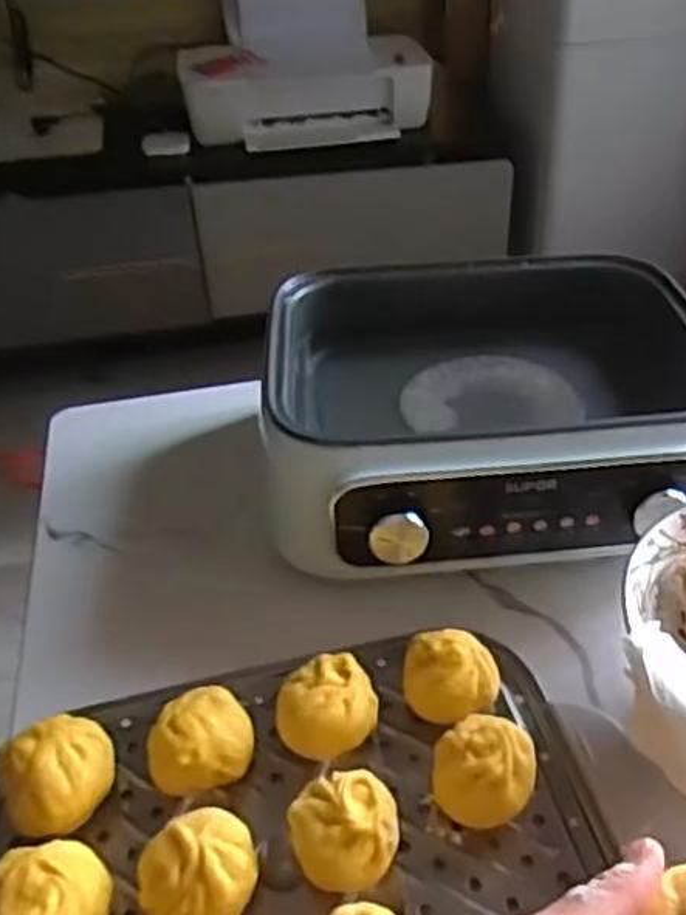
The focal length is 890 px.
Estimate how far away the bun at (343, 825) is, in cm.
42.9
